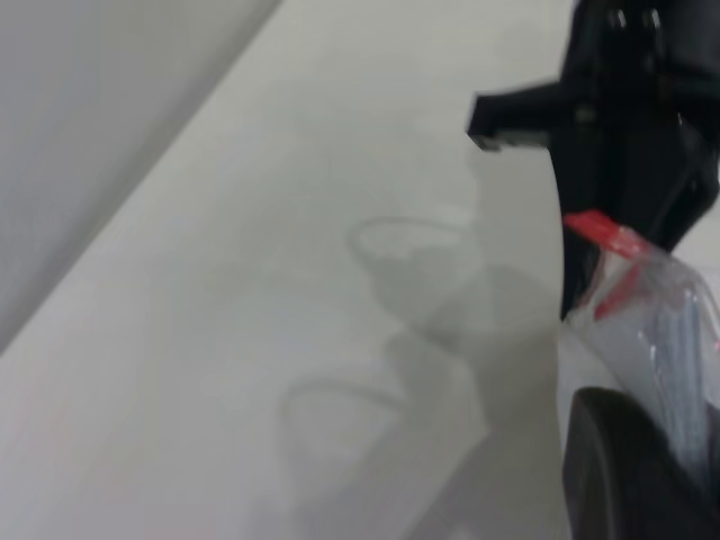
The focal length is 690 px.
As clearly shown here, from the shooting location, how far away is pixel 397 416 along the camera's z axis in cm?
33.7

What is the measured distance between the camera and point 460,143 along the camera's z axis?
19.82 inches

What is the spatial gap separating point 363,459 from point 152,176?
0.777ft

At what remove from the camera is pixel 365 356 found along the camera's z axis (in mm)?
360

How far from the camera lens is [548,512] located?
31.1 cm

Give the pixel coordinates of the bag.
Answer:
(675, 339)

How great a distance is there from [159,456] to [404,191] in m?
0.234

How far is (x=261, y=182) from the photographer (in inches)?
17.55

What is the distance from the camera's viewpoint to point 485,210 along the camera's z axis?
0.455 meters

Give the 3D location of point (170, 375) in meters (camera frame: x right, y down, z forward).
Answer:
(-0.096, 0.047, 0.338)

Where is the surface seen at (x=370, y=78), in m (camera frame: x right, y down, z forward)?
(0.002, -0.159, 0.549)

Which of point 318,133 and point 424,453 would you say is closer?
point 424,453

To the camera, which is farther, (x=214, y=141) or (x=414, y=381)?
(x=214, y=141)

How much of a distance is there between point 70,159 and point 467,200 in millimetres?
242

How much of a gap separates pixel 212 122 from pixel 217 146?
2.9 centimetres

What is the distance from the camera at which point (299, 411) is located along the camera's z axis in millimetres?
333

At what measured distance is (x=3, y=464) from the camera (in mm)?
300

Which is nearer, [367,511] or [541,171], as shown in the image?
[367,511]
